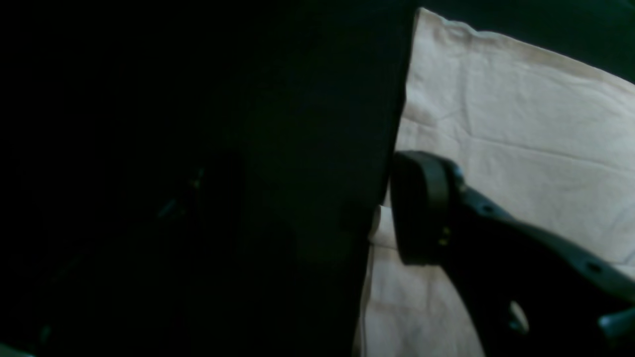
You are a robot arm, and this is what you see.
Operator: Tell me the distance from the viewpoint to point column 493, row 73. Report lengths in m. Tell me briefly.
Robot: Estimated at 0.242 meters.
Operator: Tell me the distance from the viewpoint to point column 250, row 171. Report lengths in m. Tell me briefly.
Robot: The depth is 0.210 meters.
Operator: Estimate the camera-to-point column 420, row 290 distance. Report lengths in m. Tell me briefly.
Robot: I'd estimate 0.200 meters.
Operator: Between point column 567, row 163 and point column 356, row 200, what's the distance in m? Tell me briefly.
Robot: I'd say 0.192 meters.
